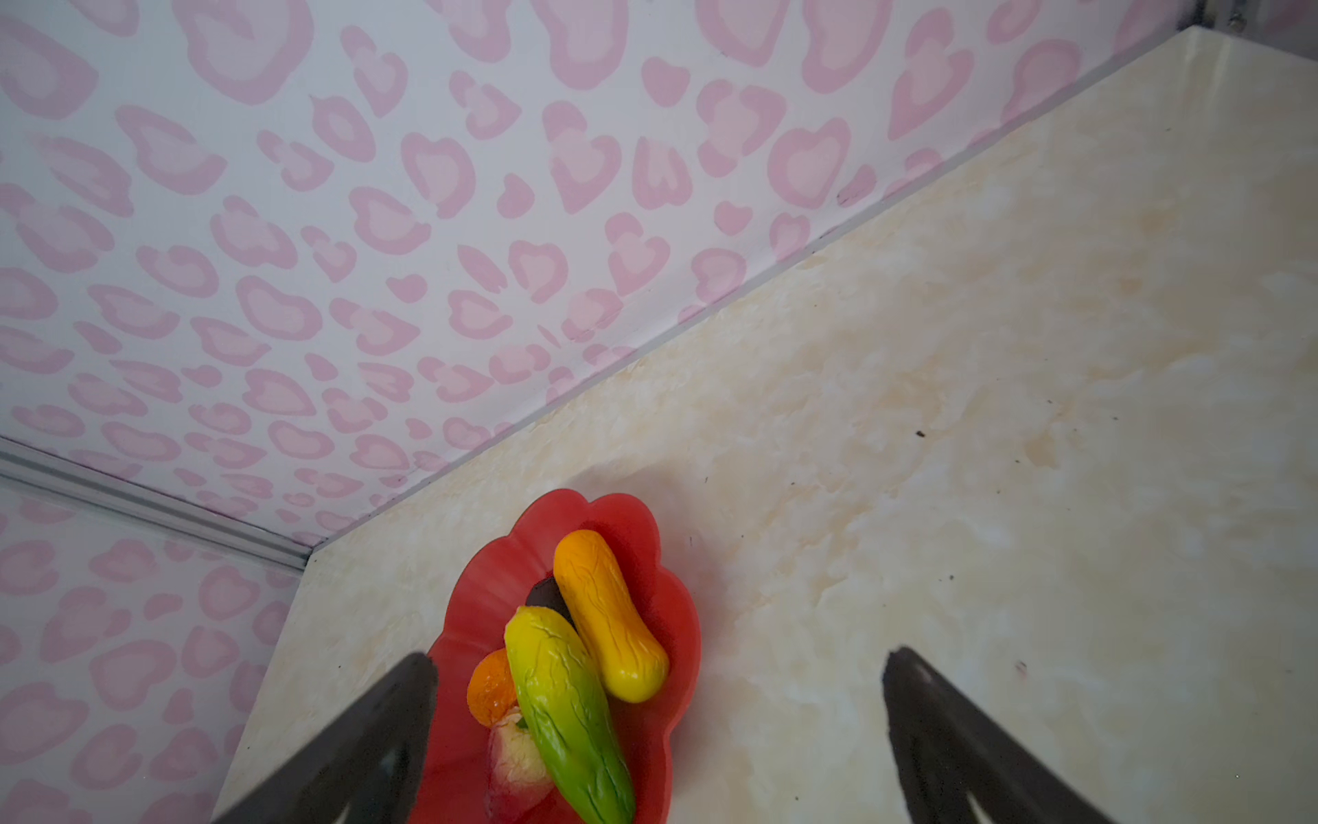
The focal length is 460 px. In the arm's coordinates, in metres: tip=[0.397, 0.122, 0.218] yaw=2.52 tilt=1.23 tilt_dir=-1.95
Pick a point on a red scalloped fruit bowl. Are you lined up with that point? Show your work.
Red scalloped fruit bowl: pixel (515, 562)
Spot straight below the gripper: (883, 756)
Gap right in the picture ≈ -0.251 m
Gap up in the picture ≈ 0.139 m
Picture right, in the arm's axes = (cos(yaw), sin(yaw)) = (cos(2.52), sin(2.52)) = (-0.813, 0.582)
Picture up, in the arm's axes = (-sin(yaw), cos(yaw)) = (-0.582, -0.813)
Move = gap right × picture right + gap up × picture up = -0.251 × (-0.813, 0.582) + 0.139 × (-0.582, -0.813) = (0.123, -0.259) m
New position = tip + move = (0.397, 0.122) + (0.123, -0.259) = (0.520, -0.137) m
Distance to move = √(0.123² + (-0.259)²) = 0.287 m
Lined up (within 0.02 m)? 0.287 ≥ 0.02, so no
